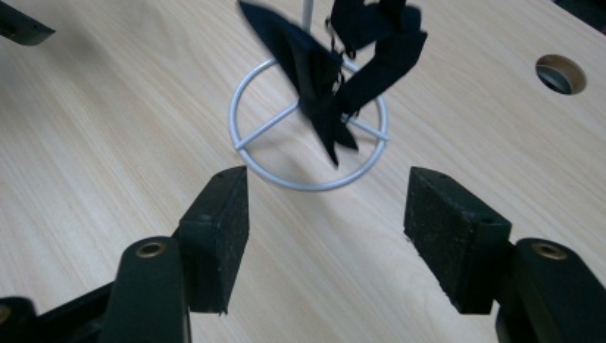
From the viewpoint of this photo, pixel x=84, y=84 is 279 mm away.
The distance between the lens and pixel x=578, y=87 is 316 mm.
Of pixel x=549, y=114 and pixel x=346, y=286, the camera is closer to pixel x=346, y=286.
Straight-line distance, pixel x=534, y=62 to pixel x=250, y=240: 323 mm.
